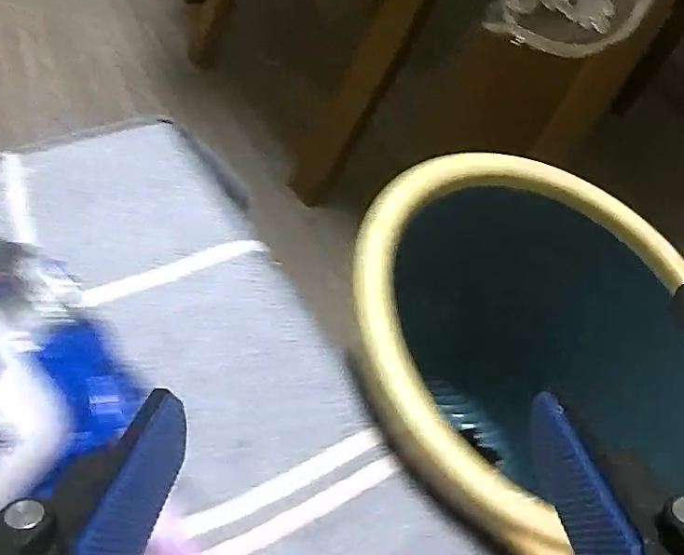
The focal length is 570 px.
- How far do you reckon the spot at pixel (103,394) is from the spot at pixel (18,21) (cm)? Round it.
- 86 cm or so.
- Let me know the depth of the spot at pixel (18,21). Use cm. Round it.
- Estimated at 75 cm.
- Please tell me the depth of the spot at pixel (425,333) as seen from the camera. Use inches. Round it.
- Approximately 19 in.
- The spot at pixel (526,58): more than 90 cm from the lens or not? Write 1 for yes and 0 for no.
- 0
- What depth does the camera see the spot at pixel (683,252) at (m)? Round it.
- Somewhere near 0.88 m.
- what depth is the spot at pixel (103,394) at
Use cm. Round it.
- Roughly 17 cm.
